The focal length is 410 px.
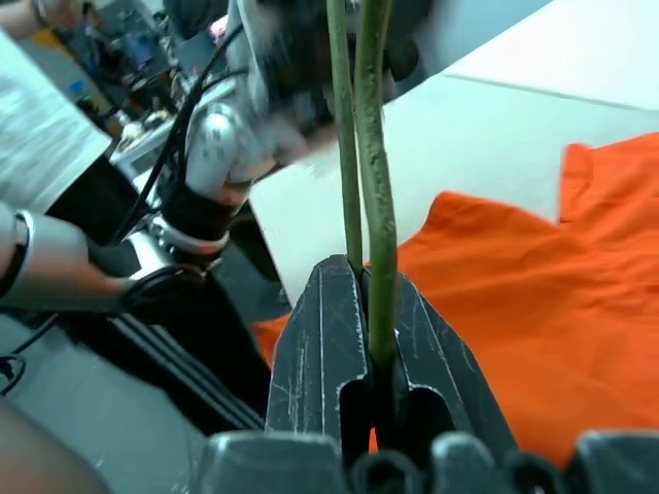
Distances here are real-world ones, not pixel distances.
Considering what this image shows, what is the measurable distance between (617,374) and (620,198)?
0.16m

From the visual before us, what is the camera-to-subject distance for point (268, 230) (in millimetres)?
545

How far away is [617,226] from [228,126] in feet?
0.91

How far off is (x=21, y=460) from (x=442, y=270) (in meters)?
0.29

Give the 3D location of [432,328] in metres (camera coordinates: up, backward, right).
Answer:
(-0.014, -0.067, 0.018)

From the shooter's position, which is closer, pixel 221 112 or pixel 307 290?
pixel 307 290

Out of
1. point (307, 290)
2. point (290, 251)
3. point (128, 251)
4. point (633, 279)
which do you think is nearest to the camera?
point (307, 290)

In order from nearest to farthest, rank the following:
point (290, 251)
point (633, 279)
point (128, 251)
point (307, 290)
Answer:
point (307, 290), point (633, 279), point (128, 251), point (290, 251)

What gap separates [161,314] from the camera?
359 mm

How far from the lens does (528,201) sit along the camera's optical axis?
1.218ft

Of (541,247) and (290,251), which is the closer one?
(541,247)

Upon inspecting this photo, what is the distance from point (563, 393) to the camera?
0.670ft

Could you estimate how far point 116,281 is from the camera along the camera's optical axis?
32.7cm

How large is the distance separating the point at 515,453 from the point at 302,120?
8.04 inches

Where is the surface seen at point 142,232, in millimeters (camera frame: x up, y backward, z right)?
(12, -346, -155)

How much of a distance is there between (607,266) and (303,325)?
268 mm

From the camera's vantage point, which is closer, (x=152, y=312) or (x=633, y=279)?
(x=633, y=279)

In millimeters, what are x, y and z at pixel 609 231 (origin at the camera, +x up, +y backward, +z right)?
(11, -279, 197)

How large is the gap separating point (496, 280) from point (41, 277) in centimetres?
32.2

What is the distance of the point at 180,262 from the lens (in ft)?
1.13

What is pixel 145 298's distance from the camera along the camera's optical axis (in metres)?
0.34

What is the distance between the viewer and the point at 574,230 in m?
0.29

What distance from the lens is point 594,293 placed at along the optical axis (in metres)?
0.25
